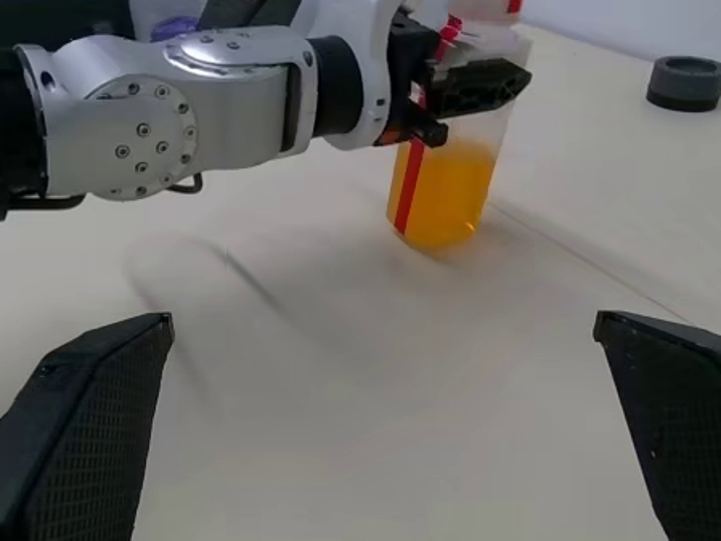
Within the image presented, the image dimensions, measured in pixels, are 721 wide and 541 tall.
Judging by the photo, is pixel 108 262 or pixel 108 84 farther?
pixel 108 262

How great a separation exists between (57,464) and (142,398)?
26 mm

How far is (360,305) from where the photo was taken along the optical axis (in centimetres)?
36.5

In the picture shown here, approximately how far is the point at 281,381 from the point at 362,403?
0.04 metres

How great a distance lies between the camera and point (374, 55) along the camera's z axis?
0.29 meters

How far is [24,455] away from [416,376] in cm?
26.7

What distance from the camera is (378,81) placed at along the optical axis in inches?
11.77

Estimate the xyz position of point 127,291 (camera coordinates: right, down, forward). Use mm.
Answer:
(-139, 13, 371)

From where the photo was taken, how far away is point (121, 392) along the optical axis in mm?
78

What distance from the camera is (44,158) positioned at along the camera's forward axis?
0.24 metres

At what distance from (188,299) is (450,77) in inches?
7.48

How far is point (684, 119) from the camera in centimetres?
59.8

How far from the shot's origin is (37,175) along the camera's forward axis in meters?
0.24

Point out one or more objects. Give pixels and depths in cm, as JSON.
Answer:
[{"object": "orange drink", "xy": [442, 193], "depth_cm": 39.0}]

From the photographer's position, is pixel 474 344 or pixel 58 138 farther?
pixel 474 344

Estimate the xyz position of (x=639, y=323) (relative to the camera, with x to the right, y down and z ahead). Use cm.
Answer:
(4.1, 0.8, 9.5)

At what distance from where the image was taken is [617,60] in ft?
2.45

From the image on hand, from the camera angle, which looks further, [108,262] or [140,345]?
[108,262]
